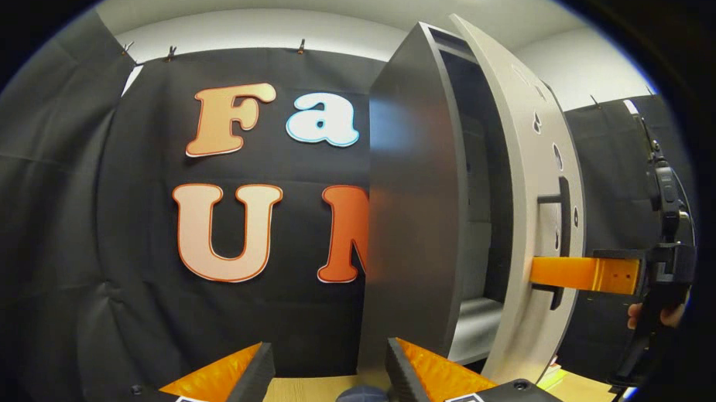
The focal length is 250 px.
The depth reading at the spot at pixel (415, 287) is 13.3 inches.
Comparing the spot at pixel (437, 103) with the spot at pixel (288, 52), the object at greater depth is the spot at pixel (288, 52).
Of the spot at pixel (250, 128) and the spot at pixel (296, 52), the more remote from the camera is the spot at pixel (296, 52).
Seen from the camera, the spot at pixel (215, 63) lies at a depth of 27.1 inches.
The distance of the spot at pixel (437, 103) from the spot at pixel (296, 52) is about 30.4 inches.
